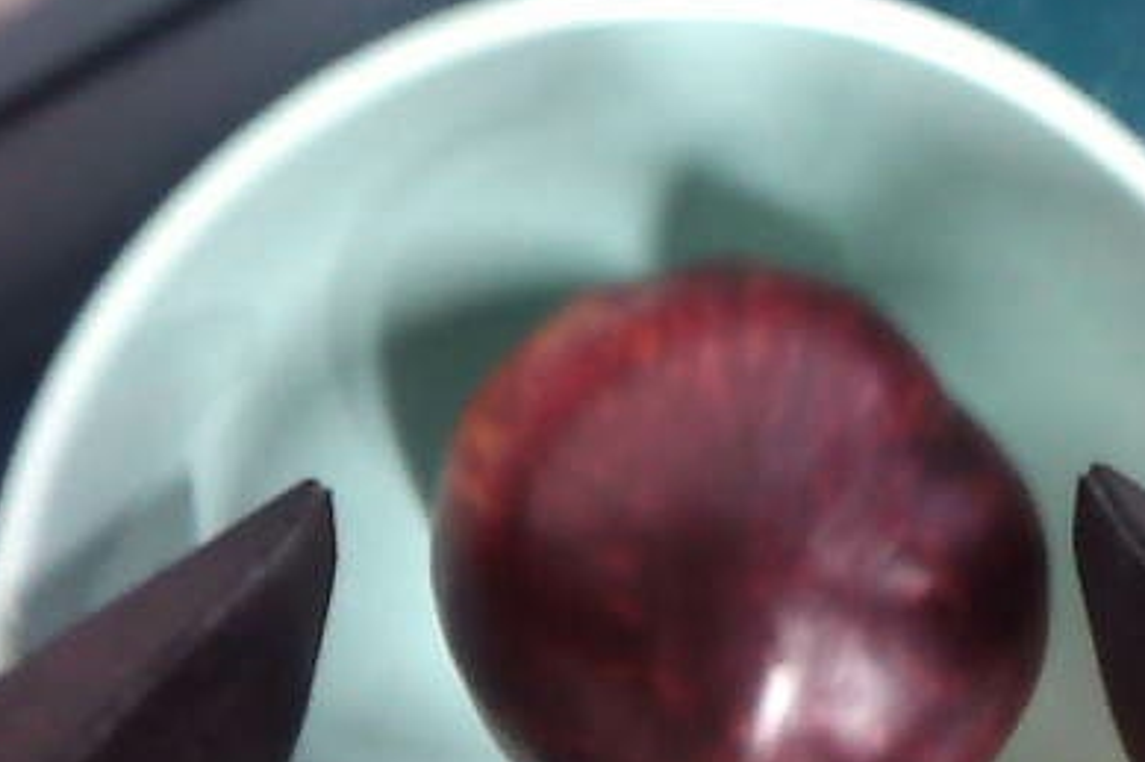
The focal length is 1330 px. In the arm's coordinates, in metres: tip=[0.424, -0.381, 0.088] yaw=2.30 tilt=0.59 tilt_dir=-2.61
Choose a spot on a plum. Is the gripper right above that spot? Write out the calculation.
Plum: pixel (746, 607)
Going straight down, the gripper lands at: (721, 510)
Error right in the picture ≈ 0.001 m
Error up in the picture ≈ -0.008 m
Picture right, in the arm's axes = (cos(yaw), sin(yaw)) = (cos(2.30), sin(2.30)) = (-0.666, 0.746)
Picture up, in the arm's axes = (-sin(yaw), cos(yaw)) = (-0.746, -0.666)
Move = error right · picture right + error up · picture up = 0.001 · (-0.666, 0.746) + (-0.008) · (-0.746, -0.666) = (0.005, 0.006) m
Target = tip + move = (0.424, -0.381) + (0.005, 0.006) = (0.429, -0.375) m
Length of the move = √(0.005² + 0.006²) = 0.008 m
Lined up (within 0.02 m)? 0.008 < 0.02, so yes
